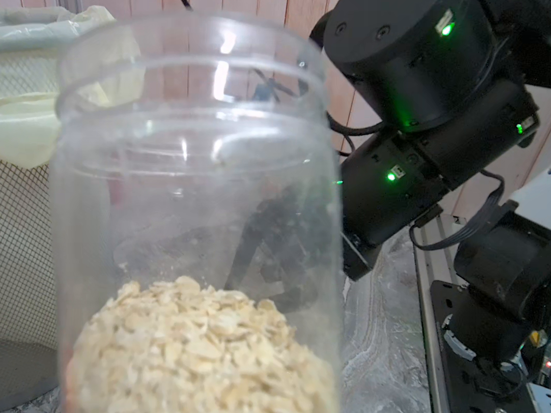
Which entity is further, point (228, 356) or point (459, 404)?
point (459, 404)

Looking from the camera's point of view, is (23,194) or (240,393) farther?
(23,194)

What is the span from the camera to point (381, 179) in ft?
0.705

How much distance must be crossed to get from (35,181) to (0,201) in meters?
0.024

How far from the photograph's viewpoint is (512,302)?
355 millimetres

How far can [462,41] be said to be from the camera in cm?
16.2

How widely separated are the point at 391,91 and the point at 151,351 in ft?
0.512

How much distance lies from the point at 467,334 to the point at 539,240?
11.9cm

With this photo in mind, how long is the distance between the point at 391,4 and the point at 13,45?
0.614 feet

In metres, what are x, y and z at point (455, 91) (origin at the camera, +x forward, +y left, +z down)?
(0.174, -0.075, -0.046)

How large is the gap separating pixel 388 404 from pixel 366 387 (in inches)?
0.88

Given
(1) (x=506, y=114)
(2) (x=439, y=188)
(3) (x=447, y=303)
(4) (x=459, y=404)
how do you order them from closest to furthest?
(1) (x=506, y=114), (2) (x=439, y=188), (4) (x=459, y=404), (3) (x=447, y=303)

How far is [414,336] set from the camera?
1.436 ft

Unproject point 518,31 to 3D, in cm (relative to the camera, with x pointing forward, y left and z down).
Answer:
(17.0, -9.6, -6.6)

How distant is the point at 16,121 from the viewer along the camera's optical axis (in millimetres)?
174

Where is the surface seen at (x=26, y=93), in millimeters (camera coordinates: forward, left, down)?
(182, 145, -62)

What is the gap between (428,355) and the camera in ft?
1.378

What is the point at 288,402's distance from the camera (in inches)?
2.45

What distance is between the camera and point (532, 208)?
362mm

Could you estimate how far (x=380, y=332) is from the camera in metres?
0.432

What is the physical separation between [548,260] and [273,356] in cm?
35.3

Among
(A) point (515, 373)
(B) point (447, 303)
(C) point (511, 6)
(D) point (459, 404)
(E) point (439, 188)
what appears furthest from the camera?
(B) point (447, 303)
